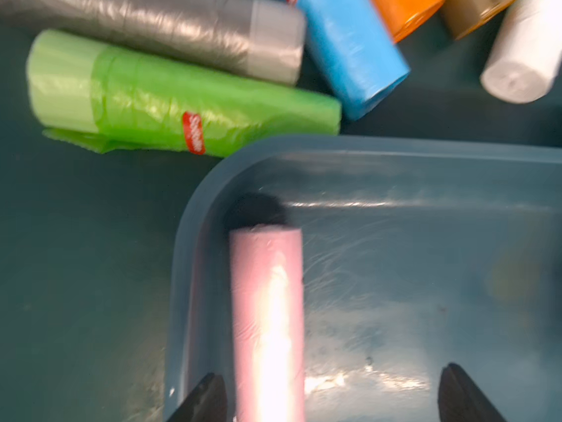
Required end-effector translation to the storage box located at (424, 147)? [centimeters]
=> 4.6 cm right; 3.1 cm up; 8.7 cm forward.
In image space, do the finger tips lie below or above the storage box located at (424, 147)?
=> Below.
